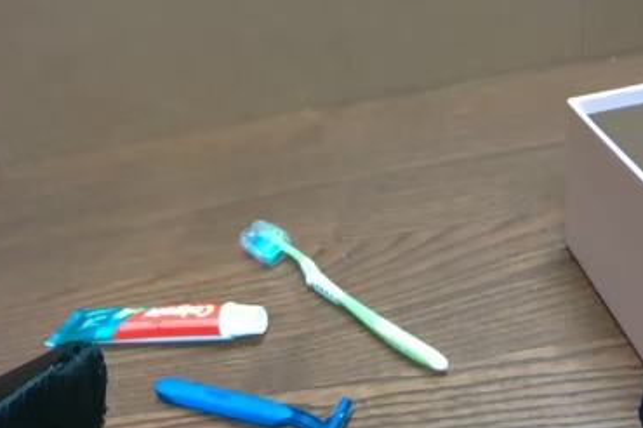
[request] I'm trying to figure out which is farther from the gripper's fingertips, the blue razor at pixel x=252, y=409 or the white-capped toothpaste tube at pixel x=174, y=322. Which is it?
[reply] The white-capped toothpaste tube
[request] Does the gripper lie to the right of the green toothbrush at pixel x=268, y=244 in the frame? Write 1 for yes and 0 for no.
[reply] 1
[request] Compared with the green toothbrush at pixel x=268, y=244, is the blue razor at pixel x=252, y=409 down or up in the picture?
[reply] Down
